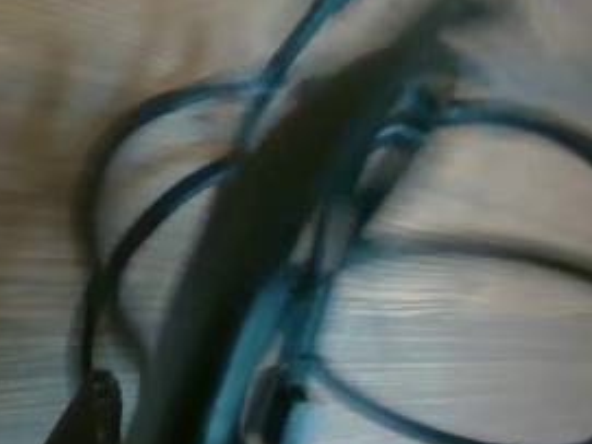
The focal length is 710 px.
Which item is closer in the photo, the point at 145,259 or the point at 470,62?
the point at 145,259

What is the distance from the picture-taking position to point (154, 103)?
18.3 cm

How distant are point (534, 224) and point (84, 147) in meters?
0.280

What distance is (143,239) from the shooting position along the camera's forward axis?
190 mm

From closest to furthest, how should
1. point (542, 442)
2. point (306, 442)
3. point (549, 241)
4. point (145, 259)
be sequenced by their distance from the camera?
point (145, 259)
point (306, 442)
point (549, 241)
point (542, 442)

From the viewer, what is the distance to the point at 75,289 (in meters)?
0.176

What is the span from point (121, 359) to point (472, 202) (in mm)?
194

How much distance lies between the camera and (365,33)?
0.249 m

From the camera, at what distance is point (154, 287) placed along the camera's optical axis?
197 mm

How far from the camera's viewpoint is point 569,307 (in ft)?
1.486

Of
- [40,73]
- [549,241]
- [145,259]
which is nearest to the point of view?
[40,73]

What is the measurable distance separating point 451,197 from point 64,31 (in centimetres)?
20.2

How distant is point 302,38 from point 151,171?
0.070m

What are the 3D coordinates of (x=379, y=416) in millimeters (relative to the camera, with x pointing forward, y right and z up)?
(310, 32, -79)

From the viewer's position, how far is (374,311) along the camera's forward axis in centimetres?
29.1

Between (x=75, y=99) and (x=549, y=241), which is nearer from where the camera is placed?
(x=75, y=99)

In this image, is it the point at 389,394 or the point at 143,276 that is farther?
the point at 389,394

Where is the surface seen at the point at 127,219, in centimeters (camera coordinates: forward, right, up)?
(18.5, -4.5, 0.0)

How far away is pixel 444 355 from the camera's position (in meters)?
0.344

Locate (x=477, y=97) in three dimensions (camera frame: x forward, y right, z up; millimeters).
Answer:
(319, 75, 53)

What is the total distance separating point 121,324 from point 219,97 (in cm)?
6.9

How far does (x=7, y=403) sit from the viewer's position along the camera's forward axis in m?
0.167

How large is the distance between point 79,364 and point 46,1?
3.67 inches
